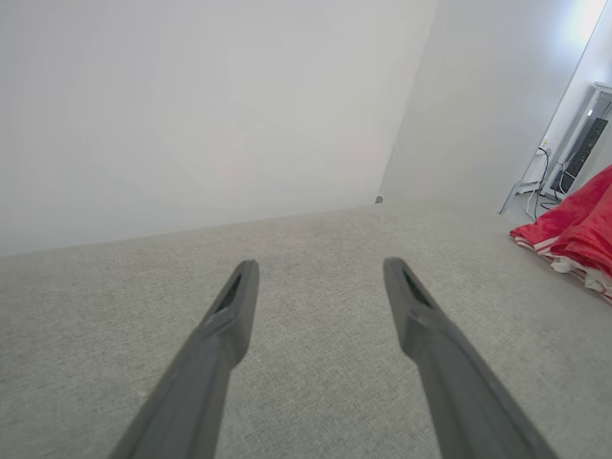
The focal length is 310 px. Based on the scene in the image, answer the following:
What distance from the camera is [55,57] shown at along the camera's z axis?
1.075 feet

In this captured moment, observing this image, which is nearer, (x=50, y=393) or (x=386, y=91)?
(x=50, y=393)

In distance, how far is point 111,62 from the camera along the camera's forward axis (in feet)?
1.17

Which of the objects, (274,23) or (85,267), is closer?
(85,267)

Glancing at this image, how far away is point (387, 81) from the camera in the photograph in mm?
614

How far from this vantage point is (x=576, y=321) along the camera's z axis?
0.855 feet

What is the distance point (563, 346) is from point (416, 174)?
2.159 ft

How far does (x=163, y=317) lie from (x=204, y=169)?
0.31 m

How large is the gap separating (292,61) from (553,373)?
491 millimetres

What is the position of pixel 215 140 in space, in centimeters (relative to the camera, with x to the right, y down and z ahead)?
(-13.3, -13.3, 47.1)

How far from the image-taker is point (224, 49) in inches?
16.33

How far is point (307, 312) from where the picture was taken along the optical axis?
0.23 metres

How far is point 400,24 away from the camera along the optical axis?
1.830 feet

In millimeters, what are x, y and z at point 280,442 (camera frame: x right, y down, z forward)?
(-13, 106, 158)

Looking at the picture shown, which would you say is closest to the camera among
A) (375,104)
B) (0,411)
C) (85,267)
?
(0,411)

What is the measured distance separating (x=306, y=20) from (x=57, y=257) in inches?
17.16

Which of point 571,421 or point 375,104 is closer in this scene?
point 571,421

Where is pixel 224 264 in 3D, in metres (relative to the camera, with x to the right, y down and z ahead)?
(-0.070, 0.031, 0.279)

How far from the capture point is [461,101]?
0.81 m

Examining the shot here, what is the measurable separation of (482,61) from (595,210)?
0.57 meters

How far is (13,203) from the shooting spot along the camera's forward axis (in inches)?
14.43

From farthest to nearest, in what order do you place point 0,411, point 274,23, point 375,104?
point 375,104 → point 274,23 → point 0,411

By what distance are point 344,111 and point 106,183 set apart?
0.41 meters
